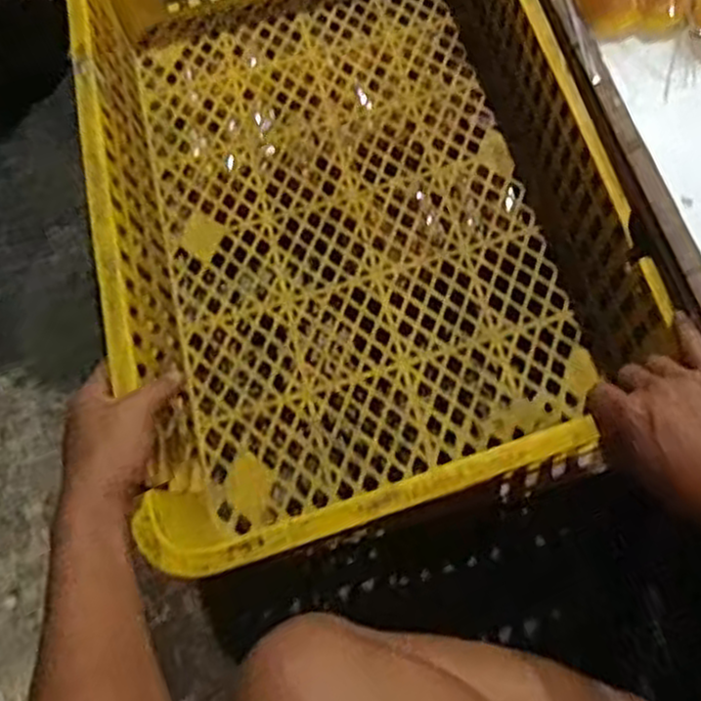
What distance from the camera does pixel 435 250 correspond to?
728 mm

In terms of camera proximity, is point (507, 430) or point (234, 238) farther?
point (234, 238)

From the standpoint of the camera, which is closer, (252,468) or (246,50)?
(252,468)

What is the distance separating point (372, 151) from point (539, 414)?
314 mm

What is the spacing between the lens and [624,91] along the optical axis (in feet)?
1.969

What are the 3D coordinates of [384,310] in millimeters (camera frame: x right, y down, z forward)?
(34, -40, 715)

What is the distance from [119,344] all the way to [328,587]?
343 millimetres

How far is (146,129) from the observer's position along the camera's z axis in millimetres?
790

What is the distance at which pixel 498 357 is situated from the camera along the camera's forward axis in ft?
2.266

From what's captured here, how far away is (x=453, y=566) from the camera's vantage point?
0.793 metres

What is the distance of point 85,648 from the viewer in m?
0.439

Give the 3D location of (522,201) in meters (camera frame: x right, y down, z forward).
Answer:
(0.173, -0.149, 0.733)

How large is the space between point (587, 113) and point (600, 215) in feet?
0.286

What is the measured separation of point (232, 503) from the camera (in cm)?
68.1

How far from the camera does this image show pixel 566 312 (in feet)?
2.278

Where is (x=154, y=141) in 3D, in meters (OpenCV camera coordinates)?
(-0.202, -0.221, 0.792)

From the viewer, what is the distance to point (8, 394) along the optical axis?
90.2cm

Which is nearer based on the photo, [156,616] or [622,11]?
[622,11]

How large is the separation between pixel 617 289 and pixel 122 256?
1.359ft

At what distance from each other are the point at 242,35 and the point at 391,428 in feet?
1.543

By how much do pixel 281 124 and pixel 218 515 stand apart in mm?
393
